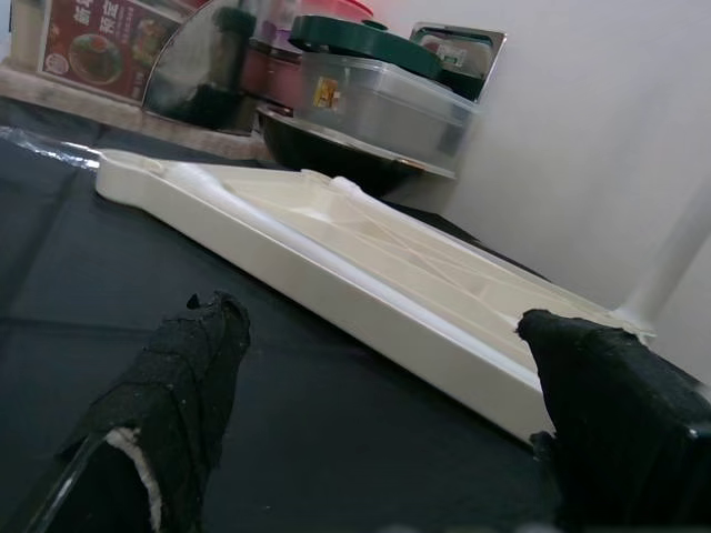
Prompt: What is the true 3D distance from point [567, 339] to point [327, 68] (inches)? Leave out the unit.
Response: 33.2

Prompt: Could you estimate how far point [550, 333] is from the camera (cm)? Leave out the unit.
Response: 9.2

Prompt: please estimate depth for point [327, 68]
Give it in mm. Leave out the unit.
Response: 831

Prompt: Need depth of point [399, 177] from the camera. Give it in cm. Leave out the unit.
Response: 83.6

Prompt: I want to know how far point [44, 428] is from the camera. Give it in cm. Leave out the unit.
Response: 16.6

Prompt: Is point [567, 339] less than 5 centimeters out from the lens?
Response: no

